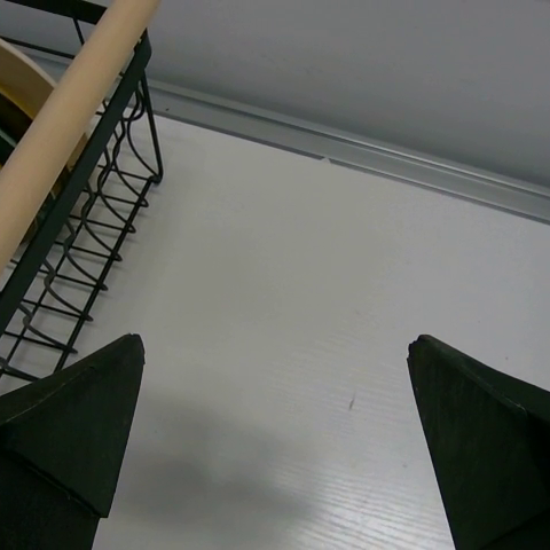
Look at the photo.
How far should you strafe to line up with the rack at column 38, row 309, in m? Roughly is fine. 0.19 to the left
how far till the fingertips are even with the rack
I need it in m. Roughly is fine. Leave out the unit. 0.13
